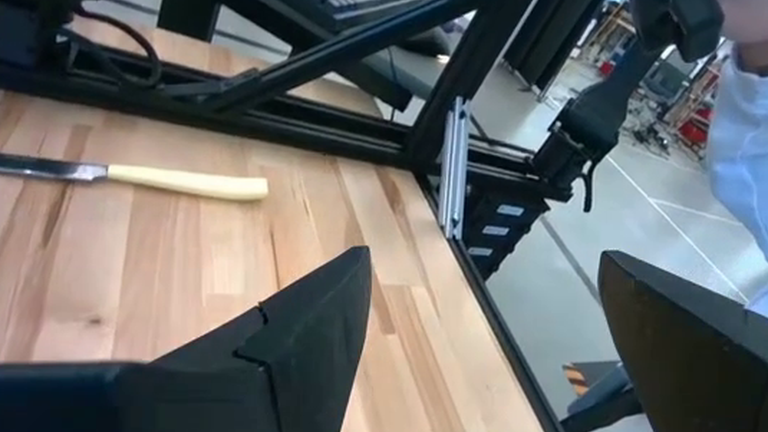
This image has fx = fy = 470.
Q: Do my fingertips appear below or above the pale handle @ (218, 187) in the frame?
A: below
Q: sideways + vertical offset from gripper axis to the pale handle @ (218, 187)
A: 18.7 cm to the left and 6.8 cm down
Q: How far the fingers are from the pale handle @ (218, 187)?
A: 31.2 cm
